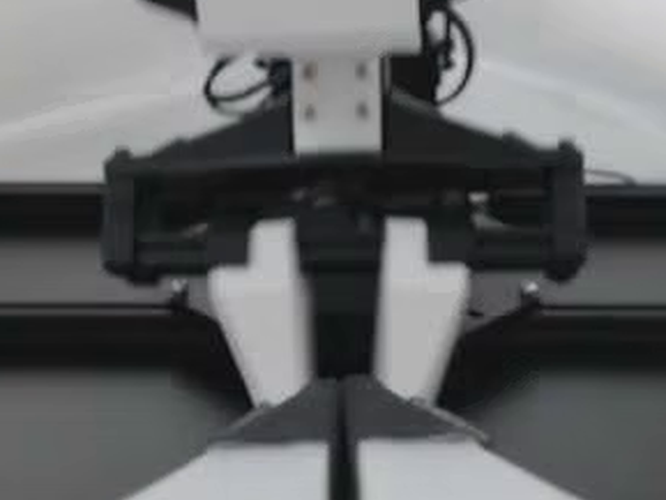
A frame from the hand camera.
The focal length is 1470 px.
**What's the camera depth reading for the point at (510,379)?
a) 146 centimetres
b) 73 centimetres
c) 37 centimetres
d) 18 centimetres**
b

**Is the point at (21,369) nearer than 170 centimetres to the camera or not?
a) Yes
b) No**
a

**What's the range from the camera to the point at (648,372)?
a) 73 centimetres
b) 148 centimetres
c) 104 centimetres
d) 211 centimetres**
a

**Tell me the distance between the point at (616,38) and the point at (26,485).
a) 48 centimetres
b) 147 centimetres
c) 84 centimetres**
a

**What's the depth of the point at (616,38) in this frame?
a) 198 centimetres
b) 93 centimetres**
b

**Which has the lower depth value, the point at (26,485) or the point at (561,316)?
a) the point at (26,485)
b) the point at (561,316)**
a

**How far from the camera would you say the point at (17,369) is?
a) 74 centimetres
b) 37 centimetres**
a

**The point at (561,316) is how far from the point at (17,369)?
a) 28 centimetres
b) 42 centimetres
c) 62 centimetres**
a

